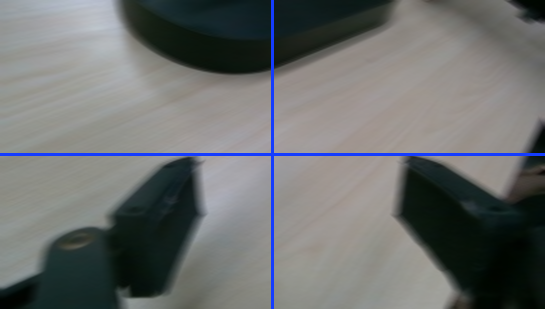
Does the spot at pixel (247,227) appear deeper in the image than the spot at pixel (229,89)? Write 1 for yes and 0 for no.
0
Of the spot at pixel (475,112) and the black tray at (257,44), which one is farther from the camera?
the spot at pixel (475,112)
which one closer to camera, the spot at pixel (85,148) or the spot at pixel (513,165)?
the spot at pixel (85,148)
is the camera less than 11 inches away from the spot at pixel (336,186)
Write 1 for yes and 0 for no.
1
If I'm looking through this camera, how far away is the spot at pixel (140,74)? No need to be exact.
7 inches
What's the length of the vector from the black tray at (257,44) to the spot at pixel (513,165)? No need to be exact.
9 inches
